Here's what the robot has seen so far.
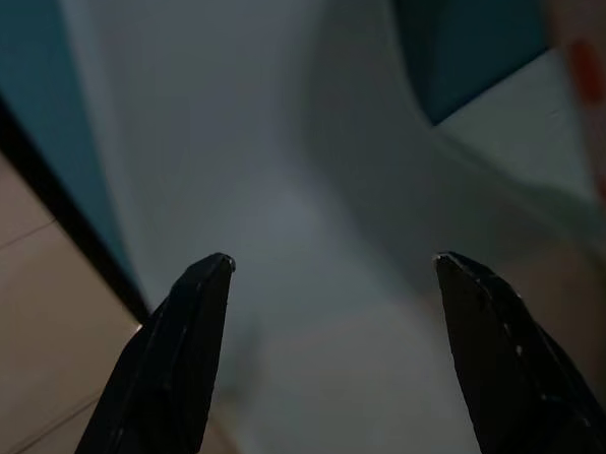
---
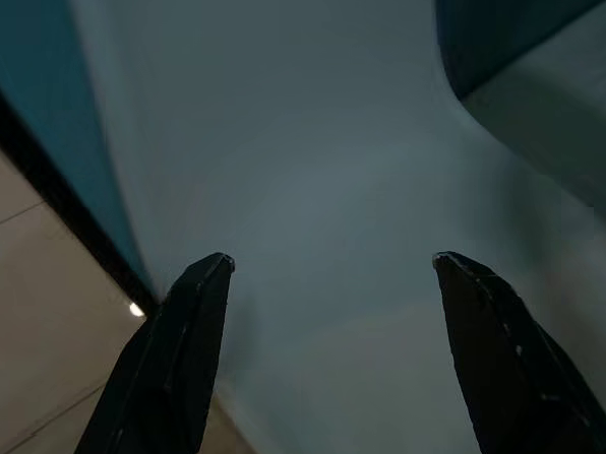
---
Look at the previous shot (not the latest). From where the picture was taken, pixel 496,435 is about 8.1 cm away.
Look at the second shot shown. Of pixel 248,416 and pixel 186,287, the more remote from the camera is pixel 248,416.
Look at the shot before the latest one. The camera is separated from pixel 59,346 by 82.1 cm.
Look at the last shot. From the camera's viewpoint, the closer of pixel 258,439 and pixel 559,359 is pixel 559,359.
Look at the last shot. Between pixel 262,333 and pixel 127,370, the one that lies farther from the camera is pixel 262,333.
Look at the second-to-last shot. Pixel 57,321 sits 83.9 cm from the camera.
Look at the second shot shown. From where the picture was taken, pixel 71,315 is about 85.1 cm away.
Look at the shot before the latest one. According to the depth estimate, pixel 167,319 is 8.1 cm from the camera.
